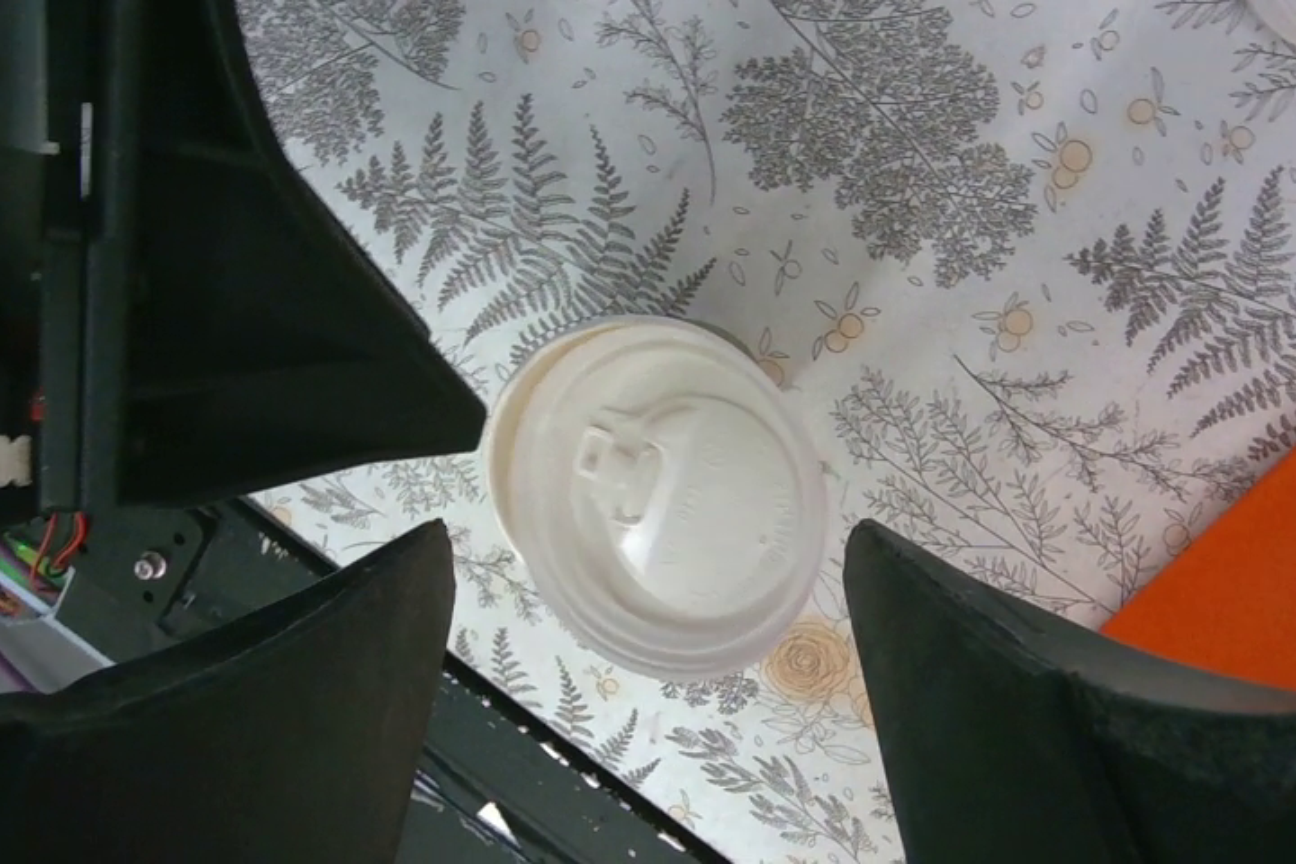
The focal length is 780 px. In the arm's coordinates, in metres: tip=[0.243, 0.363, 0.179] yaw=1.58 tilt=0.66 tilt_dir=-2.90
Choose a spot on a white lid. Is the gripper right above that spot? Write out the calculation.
White lid: at (663, 490)
Where the gripper would land: (687, 463)
Gap right in the picture ~ -0.006 m
Gap up in the picture ~ -0.008 m
Picture right, in the arm's axes = (cos(yaw), sin(yaw)) = (cos(1.58), sin(1.58)) = (-0.009, 1.000)
Picture up, in the arm's axes = (-sin(yaw), cos(yaw)) = (-1.000, -0.009)
Move = gap right * picture right + gap up * picture up = -0.006 * (-0.009, 1.000) + (-0.008) * (-1.000, -0.009) = (0.008, -0.006) m
Target = tip + move = (0.243, 0.363) + (0.008, -0.006) = (0.251, 0.357) m
Length of the move = sqrt(0.008**2 + (-0.006)**2) = 0.010 m
Lined up (within 0.02 m)? 0.010 < 0.02, so yes
